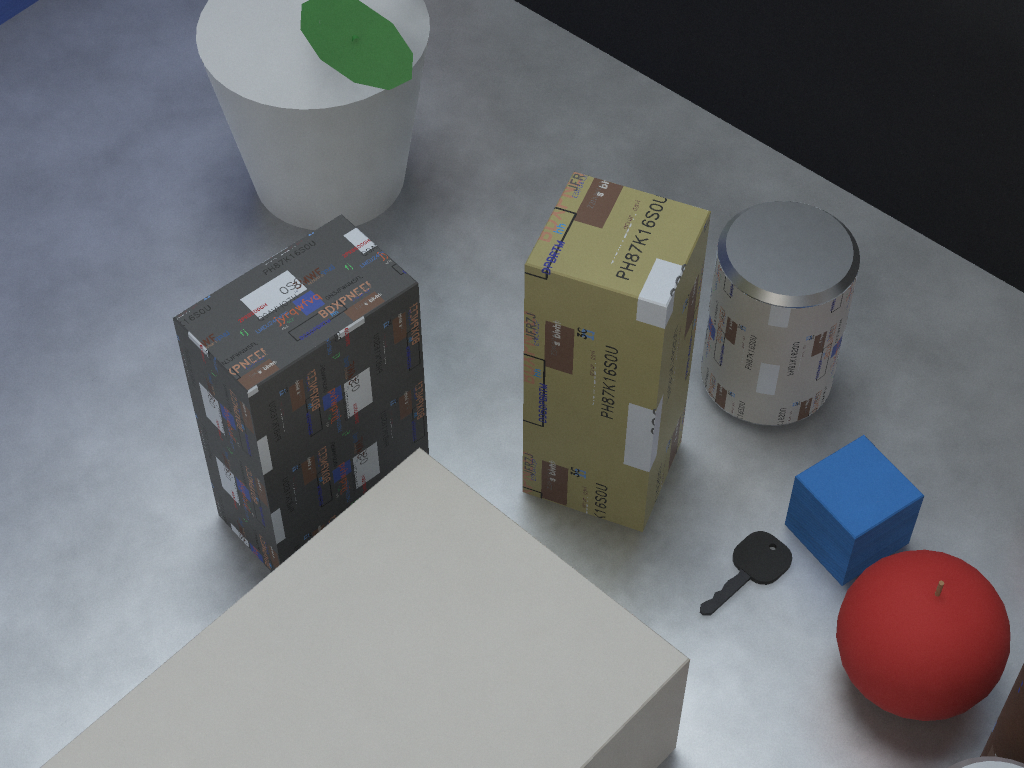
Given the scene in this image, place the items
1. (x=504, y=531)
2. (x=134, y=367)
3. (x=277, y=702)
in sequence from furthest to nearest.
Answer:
(x=134, y=367) > (x=504, y=531) > (x=277, y=702)

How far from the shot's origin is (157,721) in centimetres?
78.6

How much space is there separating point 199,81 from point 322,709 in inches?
20.49

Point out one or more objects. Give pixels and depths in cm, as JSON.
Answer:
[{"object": "can", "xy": [778, 311], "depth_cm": 91.4}, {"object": "box", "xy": [305, 385], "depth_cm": 82.9}]

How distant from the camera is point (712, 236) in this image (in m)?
1.083

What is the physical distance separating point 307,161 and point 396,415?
0.195 metres

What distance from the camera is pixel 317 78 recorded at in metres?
0.993

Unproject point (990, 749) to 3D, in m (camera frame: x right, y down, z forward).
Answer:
(0.218, 0.167, 0.817)

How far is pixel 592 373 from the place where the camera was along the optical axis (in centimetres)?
86.4

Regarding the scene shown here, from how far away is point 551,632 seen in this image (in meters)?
0.813

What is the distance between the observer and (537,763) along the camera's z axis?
2.539ft

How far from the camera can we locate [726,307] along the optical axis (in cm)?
93.8

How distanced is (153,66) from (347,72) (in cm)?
33.9

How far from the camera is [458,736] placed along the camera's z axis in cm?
78.2

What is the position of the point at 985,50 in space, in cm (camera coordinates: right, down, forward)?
(31.0, -21.8, 117.3)

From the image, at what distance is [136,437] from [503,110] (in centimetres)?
32.8

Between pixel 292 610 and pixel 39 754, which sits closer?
pixel 292 610

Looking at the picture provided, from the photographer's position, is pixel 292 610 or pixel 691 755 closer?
pixel 292 610
